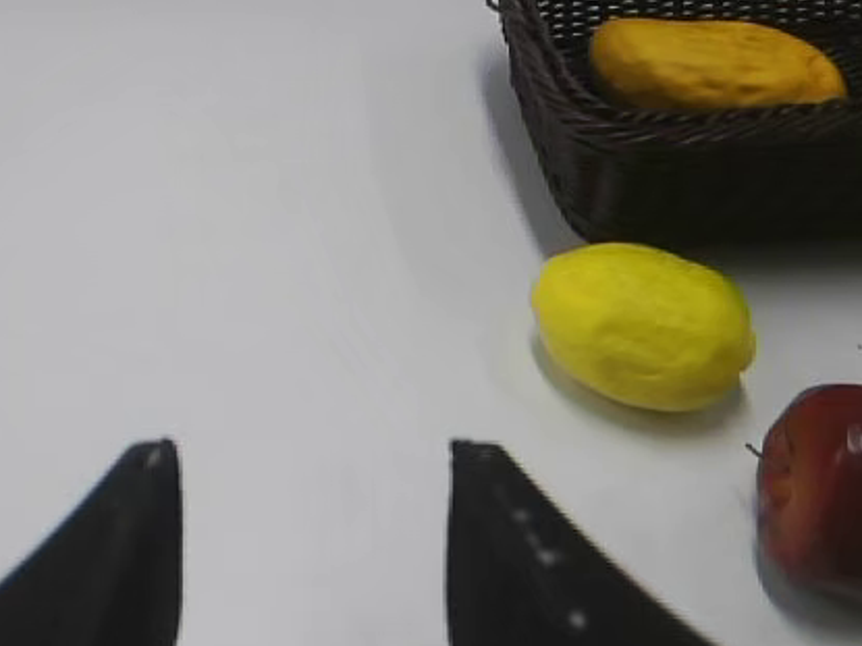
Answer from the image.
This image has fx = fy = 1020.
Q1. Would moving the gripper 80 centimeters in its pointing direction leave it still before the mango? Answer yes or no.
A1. No.

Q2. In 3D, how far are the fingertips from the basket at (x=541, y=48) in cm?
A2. Approximately 33.1 centimeters.

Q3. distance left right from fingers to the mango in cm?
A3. Right 18.0 centimeters.

